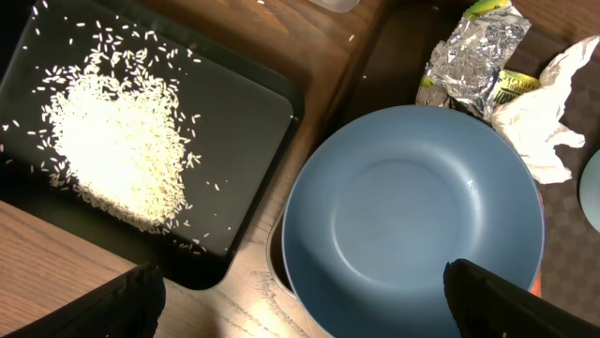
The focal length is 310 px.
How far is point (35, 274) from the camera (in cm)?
28.8
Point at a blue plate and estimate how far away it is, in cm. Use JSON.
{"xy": [415, 196], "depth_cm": 27.7}
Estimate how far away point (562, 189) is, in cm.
27.9
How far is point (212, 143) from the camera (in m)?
0.275
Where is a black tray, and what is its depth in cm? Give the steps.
Pixel: (247, 99)
Edge pixels: (6, 71), (263, 194)
Apparent span = √((263 − 6)² + (194 − 71)²) = 285 px
Physical span ≈ 25.3 cm
Distance from the camera = focal length × physical span / apparent span = 310 × 25.3 / 285 = 27.5 cm
